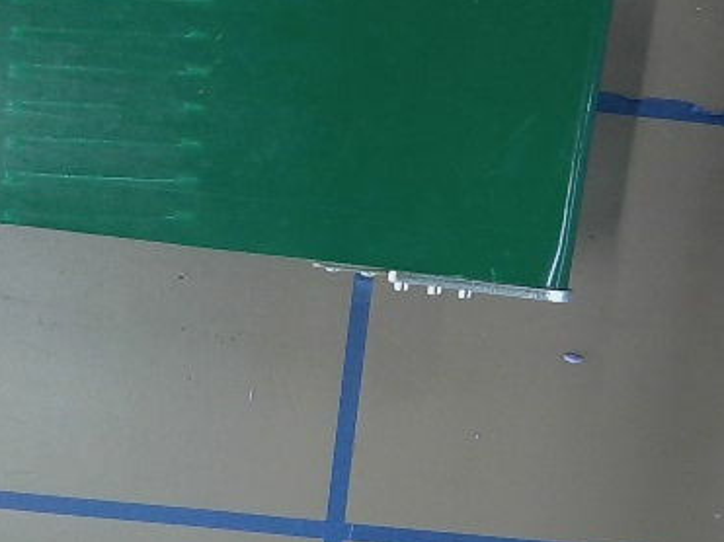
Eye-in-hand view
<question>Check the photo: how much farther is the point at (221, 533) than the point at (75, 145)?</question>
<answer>Around 4.1 inches.</answer>
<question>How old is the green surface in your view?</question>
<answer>Can't tell from the photo.</answer>
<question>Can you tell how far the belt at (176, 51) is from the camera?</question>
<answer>Around 14.8 inches.</answer>
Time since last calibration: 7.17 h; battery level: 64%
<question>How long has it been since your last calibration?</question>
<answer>It has been 7.17 h since my last calibration.</answer>
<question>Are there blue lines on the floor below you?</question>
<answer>Yes, blue lines run across the floor.</answer>
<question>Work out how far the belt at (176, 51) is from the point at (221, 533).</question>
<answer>Around 10.0 inches.</answer>
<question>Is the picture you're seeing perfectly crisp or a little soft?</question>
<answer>A little soft.</answer>
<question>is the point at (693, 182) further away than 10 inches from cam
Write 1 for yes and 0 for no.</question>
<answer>1</answer>
